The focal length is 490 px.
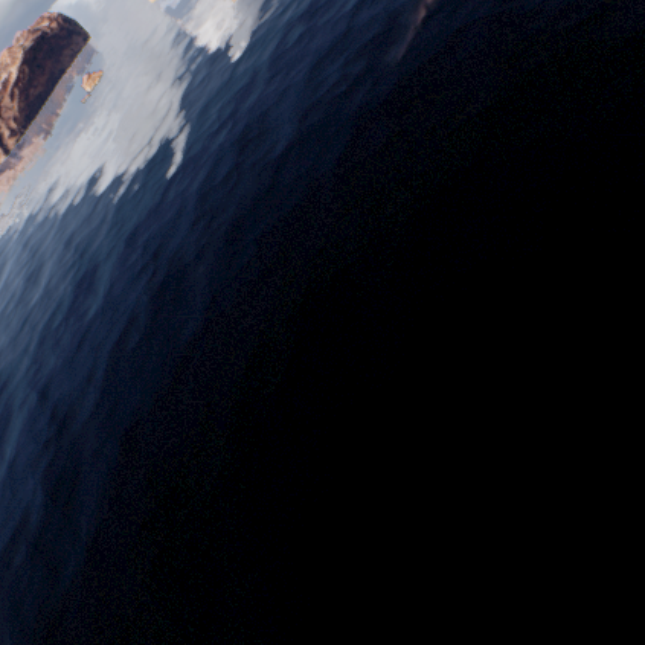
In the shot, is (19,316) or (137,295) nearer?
(137,295)

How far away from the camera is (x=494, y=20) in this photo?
36.8 metres

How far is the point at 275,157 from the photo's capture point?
153 feet

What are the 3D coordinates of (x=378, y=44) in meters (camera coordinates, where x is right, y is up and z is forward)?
(5.11, 25.90, 45.06)

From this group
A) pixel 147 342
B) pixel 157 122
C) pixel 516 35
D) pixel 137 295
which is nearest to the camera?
pixel 516 35

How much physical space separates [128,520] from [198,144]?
4383cm

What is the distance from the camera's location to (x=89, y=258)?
62832mm

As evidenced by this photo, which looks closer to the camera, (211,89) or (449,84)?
(449,84)

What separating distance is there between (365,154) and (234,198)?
15154 millimetres

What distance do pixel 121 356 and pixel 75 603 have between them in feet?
67.5

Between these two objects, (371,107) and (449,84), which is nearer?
(449,84)

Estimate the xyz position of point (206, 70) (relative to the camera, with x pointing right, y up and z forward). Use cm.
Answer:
(-1732, 3729, 7021)

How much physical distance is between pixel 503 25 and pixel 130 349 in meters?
41.0

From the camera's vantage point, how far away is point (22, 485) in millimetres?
45487

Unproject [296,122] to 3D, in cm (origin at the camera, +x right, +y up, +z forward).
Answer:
(-269, 1966, 4723)

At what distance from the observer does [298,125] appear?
46.8 meters

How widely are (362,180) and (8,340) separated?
5701 cm

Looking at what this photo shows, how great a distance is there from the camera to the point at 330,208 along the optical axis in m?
37.9

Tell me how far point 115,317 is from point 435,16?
4176cm

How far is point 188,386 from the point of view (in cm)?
3776

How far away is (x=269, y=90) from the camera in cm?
5438

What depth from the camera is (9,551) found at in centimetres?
4150

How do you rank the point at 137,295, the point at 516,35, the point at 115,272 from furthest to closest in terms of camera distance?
the point at 115,272
the point at 137,295
the point at 516,35
